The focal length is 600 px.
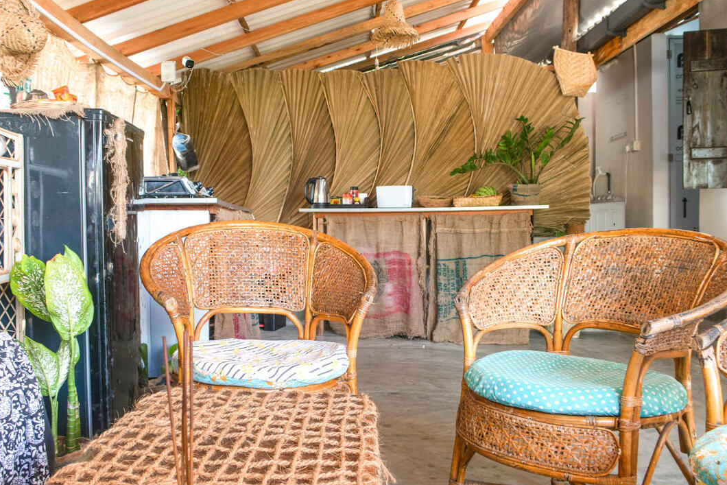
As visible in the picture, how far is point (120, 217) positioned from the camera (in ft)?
8.47

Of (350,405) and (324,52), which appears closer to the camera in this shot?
(350,405)

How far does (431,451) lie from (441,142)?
4111 mm

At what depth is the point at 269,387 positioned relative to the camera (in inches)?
67.6

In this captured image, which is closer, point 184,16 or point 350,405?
point 350,405

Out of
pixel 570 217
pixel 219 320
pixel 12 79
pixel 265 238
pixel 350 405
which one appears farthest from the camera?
pixel 570 217

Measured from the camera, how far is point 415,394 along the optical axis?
3306 mm

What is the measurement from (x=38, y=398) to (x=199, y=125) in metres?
5.08

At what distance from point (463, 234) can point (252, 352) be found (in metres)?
3.10

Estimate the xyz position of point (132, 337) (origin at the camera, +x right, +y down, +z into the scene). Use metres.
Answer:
(-1.11, 0.46, 2.78)

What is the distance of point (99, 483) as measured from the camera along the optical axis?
0.95 meters

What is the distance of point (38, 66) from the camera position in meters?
3.61

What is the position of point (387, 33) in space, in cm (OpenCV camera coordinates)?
(22, -206, 598)

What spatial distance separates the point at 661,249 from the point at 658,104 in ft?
17.2

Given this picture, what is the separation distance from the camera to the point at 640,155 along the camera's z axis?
684cm

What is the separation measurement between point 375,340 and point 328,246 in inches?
106

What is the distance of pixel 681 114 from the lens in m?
6.47

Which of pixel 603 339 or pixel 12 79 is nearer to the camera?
pixel 12 79

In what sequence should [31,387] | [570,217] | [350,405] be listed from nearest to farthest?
[350,405], [31,387], [570,217]

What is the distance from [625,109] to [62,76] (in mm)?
6027

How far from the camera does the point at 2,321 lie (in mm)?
2308

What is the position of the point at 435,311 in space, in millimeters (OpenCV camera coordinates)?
(557, 549, 4777)

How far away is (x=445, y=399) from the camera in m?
3.22
